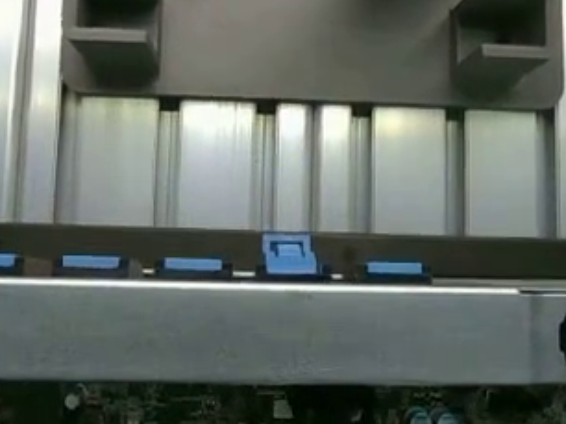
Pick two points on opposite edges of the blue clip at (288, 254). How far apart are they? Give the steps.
Real span ≈ 1.2 cm
Edges: (263, 254), (315, 254)
Span in pixels = 315 − 263 = 52 px
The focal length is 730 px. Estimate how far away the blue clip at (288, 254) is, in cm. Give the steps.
Distance from the camera = focal length × real span / span in pixels = 730 × 1.2 / 52 = 16.8 cm
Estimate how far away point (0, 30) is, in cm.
30.1
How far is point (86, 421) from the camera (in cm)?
26.3
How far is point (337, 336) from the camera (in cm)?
12.6
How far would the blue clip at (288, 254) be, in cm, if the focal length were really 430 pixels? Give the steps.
Distance from the camera = focal length × real span / span in pixels = 430 × 1.2 / 52 = 9.9 cm
